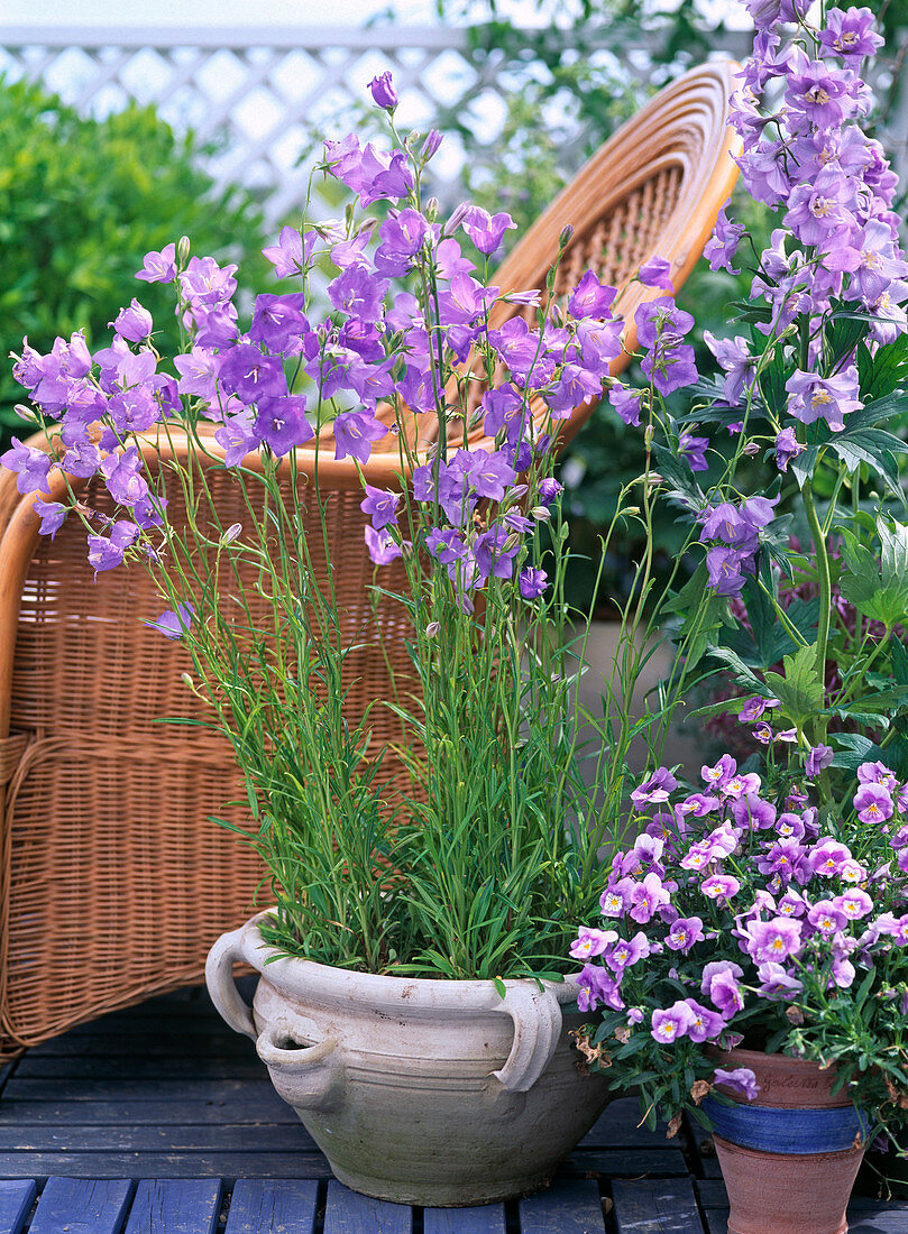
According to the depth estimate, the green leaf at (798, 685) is 1.63 meters from the camera.
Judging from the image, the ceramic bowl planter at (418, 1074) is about 0.35 meters long.
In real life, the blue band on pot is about 0.13 meters long.
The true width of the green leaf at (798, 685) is 0.07 meters.
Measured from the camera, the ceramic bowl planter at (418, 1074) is 1.57 meters away.
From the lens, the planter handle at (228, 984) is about 1.71 meters away.
